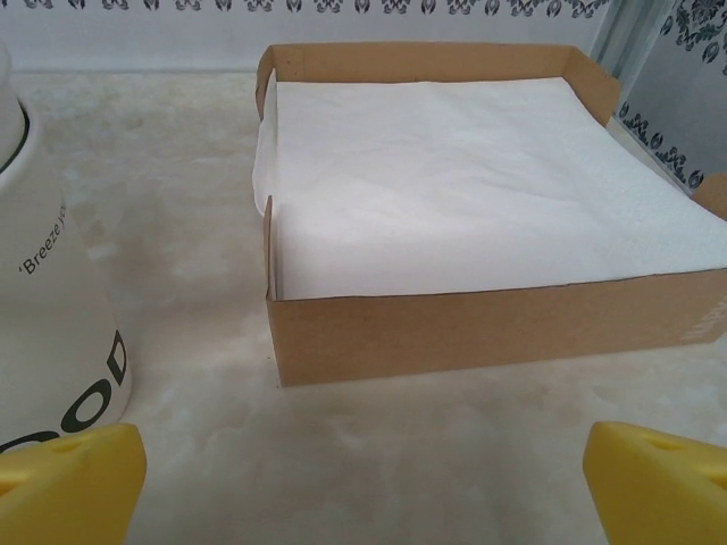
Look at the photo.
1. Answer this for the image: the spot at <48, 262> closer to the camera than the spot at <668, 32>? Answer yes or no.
Yes.
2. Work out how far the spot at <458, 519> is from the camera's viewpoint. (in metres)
0.153
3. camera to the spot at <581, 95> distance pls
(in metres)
0.295
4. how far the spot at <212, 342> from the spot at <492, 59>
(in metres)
0.259
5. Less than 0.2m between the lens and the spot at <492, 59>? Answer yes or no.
No.
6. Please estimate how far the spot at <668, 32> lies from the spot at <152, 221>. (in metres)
0.447
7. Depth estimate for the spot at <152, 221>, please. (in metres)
0.248
